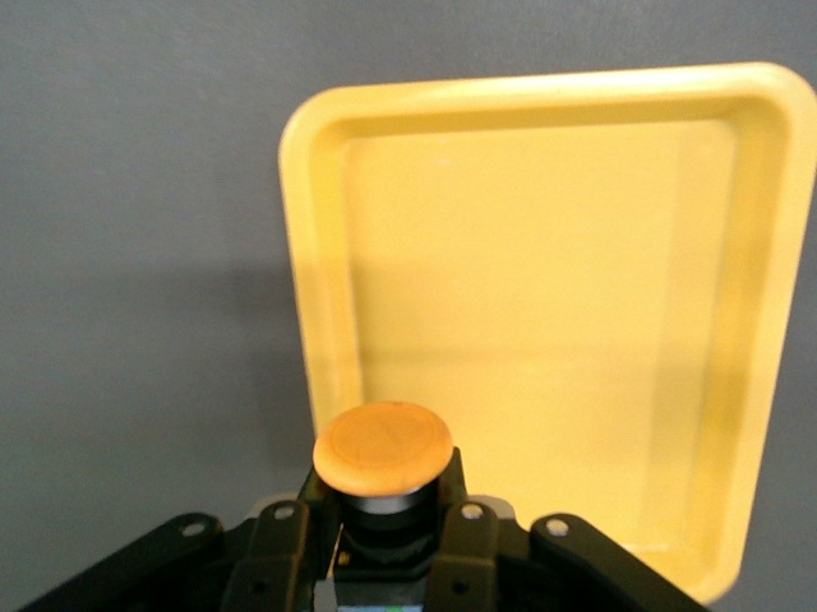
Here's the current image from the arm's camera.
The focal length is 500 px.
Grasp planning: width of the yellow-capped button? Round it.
4 cm
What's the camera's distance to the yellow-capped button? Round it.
13 cm
